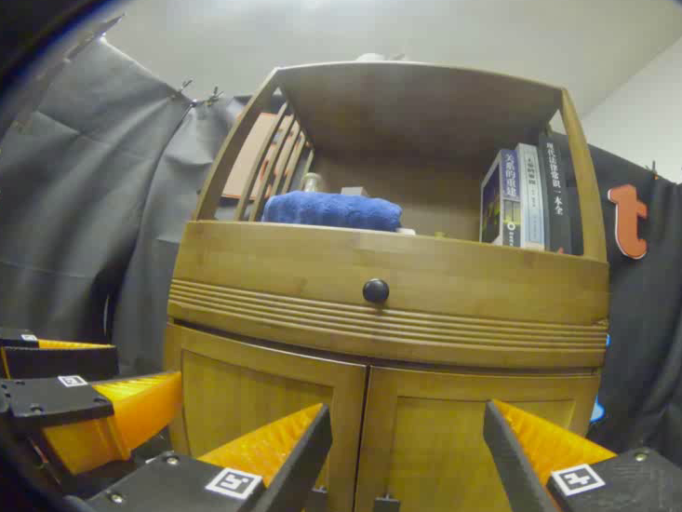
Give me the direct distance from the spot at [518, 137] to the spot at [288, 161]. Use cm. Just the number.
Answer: 50.9
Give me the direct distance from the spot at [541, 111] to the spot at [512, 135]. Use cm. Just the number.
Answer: 9.6
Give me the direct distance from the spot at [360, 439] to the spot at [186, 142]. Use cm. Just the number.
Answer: 93.0
